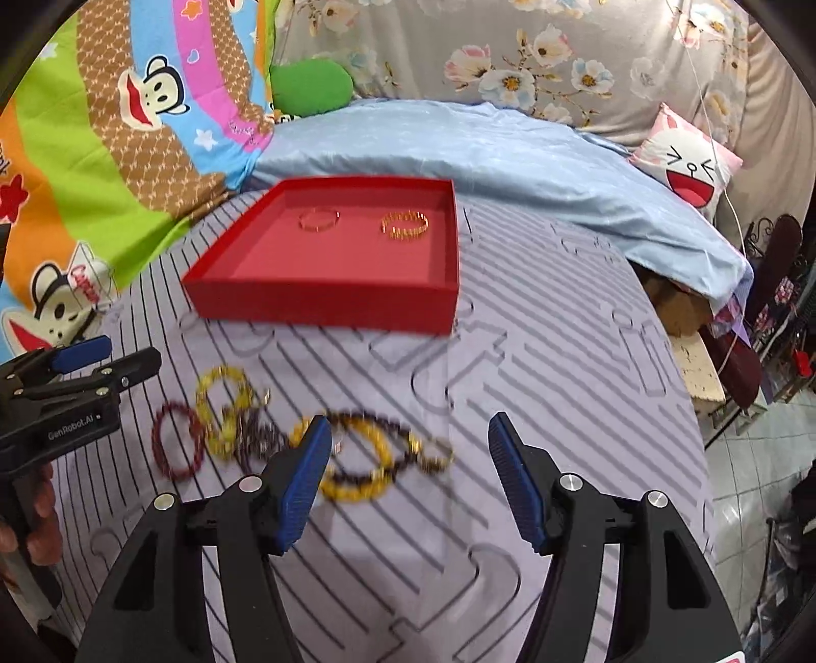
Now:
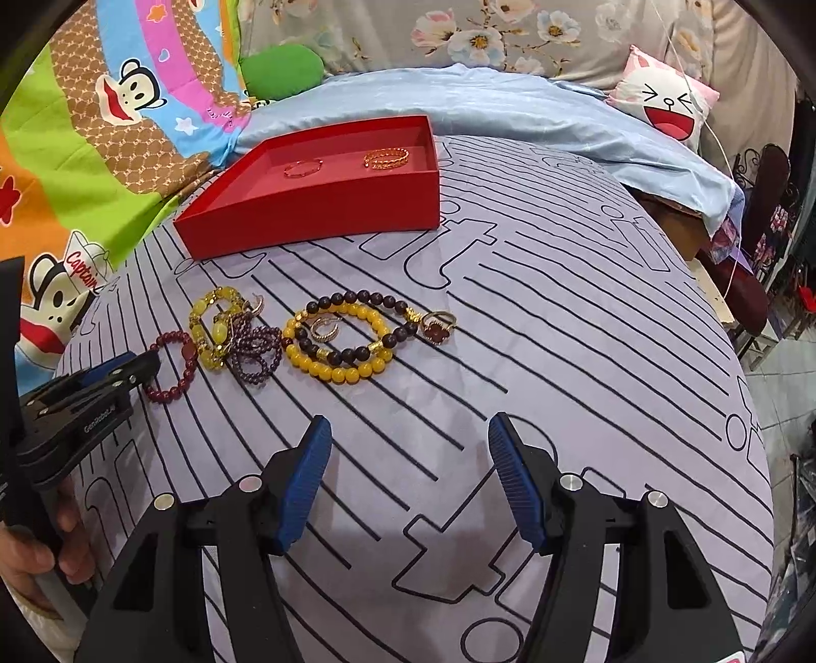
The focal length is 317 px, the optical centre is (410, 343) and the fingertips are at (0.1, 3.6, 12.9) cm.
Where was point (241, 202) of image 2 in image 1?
[253, 280]
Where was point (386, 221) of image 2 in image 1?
[398, 321]
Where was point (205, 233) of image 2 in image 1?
[213, 297]
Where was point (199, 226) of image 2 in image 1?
[207, 289]
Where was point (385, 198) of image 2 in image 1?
[399, 304]
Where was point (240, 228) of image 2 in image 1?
[250, 301]
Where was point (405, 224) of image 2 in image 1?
[416, 327]
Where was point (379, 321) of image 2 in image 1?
[382, 445]
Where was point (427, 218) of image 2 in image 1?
[439, 326]
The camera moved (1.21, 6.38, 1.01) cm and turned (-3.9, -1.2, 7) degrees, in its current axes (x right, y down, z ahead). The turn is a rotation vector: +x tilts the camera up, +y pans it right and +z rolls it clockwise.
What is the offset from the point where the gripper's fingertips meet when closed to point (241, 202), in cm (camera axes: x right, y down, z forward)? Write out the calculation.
In image 1: (253, 280)
Lens distortion: too large to triangulate
Estimated depth ≈ 20.7 cm
Right of the camera ≈ -13.3 cm
Down from the camera ≈ -11.2 cm
Offset = (right, down, depth) - fingertips = (-13.3, -11.2, 20.7) - (0.1, 3.6, 12.9) = (-13.4, -14.8, 7.8) cm
Between the fingers? no
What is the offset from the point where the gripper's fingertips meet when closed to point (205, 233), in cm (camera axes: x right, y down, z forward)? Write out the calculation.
In image 1: (213, 297)
Lens distortion: too large to triangulate
Estimated depth ≈ 22.7 cm
Right of the camera ≈ -18.3 cm
Down from the camera ≈ -9.8 cm
Offset = (right, down, depth) - fingertips = (-18.3, -9.8, 22.7) - (0.1, 3.6, 12.9) = (-18.4, -13.4, 9.8) cm
Between the fingers? no
